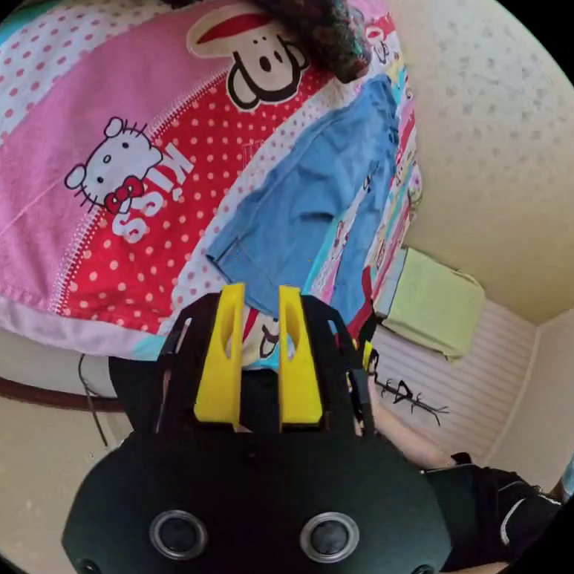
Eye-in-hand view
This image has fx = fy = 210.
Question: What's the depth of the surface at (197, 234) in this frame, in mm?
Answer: About 227 millimetres

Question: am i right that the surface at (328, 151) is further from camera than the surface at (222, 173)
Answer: Yes

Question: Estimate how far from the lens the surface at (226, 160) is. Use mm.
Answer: About 226 millimetres

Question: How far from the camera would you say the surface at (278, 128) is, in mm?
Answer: About 267 millimetres

